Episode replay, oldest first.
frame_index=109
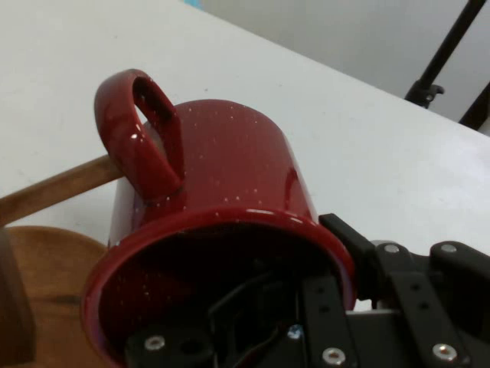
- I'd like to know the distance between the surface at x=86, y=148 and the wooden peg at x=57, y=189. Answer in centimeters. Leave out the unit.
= 21.9
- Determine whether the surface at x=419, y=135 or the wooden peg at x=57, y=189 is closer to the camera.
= wooden peg at x=57, y=189
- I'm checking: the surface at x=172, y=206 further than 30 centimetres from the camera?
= no
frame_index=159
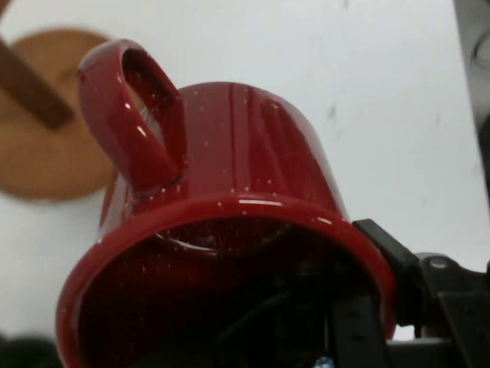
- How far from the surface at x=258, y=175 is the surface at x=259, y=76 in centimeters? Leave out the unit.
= 32.8
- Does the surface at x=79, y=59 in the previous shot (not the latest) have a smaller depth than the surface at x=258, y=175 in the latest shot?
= no
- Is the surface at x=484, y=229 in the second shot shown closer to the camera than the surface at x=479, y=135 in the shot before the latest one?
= yes
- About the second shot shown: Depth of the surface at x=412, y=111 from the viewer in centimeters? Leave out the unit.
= 44.2
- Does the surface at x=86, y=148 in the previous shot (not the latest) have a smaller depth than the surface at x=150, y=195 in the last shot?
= no
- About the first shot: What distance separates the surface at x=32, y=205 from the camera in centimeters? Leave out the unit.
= 15.3
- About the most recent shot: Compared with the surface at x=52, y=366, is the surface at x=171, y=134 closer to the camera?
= yes
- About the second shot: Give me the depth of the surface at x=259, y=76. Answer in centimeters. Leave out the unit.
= 45.9
